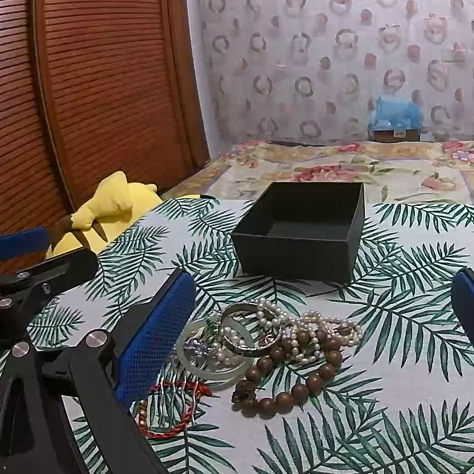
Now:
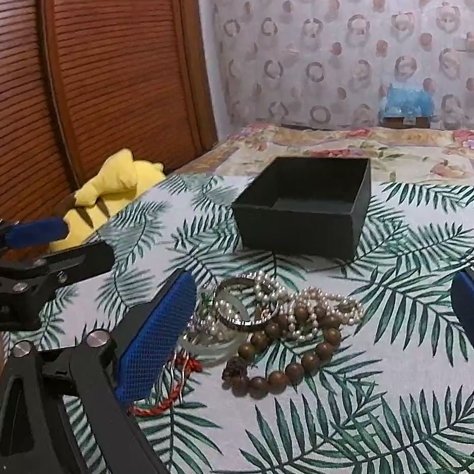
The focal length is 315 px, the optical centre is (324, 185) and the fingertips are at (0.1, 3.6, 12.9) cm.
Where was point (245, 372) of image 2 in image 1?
[253, 395]
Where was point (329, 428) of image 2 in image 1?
[335, 443]
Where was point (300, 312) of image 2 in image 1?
[302, 336]
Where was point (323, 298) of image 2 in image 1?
[323, 322]
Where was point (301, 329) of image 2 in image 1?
[304, 352]
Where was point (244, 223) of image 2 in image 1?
[243, 250]
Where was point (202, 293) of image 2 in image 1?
[206, 320]
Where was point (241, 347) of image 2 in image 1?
[248, 371]
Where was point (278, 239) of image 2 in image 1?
[277, 264]
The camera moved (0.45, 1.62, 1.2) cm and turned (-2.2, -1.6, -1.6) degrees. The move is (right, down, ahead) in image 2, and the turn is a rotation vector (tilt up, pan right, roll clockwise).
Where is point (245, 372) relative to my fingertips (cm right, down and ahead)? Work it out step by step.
Match in image 1: (253, 395)
Lens distortion: too large to triangulate
Estimated depth ≈ 19.5 cm
Right of the camera ≈ -5.8 cm
Down from the camera ≈ 13.7 cm
From the fingertips = (right, down, depth) - fingertips = (-5.8, 13.7, 19.5) - (0.1, 3.6, 12.9) = (-5.9, 10.1, 6.6) cm
Between the fingers? no
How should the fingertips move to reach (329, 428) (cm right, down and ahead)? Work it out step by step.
Match in image 1: (335, 443)
Lens distortion: too large to triangulate
Estimated depth ≈ 15.9 cm
Right of the camera ≈ 0.3 cm
Down from the camera ≈ 15.8 cm
From the fingertips = (right, down, depth) - fingertips = (0.3, 15.8, 15.9) - (0.1, 3.6, 12.9) = (0.2, 12.2, 3.0) cm
Between the fingers? no
